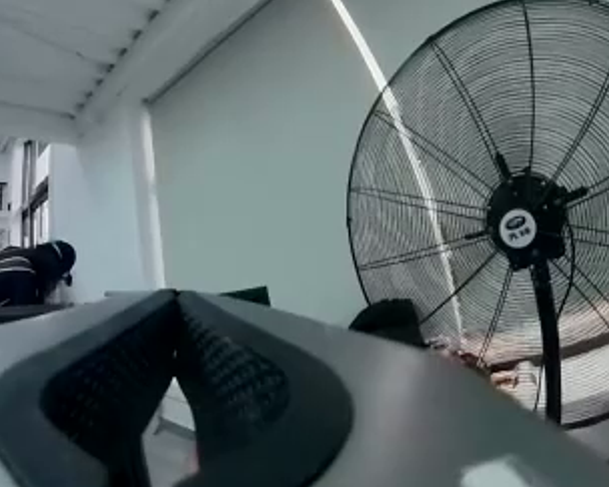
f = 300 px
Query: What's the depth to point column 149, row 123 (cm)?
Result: 214.9 cm
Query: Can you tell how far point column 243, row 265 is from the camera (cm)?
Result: 178.3 cm
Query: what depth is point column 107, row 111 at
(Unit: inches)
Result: 85.9 in
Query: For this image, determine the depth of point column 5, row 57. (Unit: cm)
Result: 121.6 cm
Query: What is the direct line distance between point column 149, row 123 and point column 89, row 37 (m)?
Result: 0.893 m
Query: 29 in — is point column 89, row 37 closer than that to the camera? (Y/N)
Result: N
